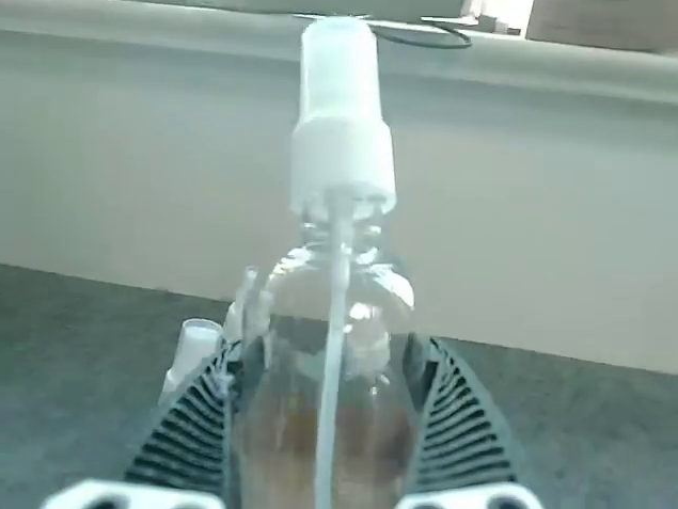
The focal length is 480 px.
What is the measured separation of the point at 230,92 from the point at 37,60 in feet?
0.580

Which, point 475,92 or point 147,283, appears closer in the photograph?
point 475,92

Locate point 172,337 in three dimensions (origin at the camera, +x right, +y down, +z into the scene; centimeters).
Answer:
(-14.8, 7.4, 43.4)

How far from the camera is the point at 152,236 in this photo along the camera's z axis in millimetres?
482

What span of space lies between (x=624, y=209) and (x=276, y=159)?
295mm

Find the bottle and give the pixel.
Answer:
[328, 350]

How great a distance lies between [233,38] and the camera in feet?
1.252

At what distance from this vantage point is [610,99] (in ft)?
1.175

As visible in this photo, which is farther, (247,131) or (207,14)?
(247,131)

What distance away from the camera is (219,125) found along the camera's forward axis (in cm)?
42.3

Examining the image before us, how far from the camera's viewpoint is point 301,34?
14.23 inches

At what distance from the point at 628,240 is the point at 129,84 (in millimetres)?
445

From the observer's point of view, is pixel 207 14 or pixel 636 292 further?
pixel 636 292

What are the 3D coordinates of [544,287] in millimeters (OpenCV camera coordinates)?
(184, 30, 429)

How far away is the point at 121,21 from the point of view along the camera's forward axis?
1.285ft

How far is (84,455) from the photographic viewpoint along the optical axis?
31.9 centimetres

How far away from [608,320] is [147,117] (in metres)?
0.449

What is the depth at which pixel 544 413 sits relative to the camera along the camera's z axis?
0.380 metres
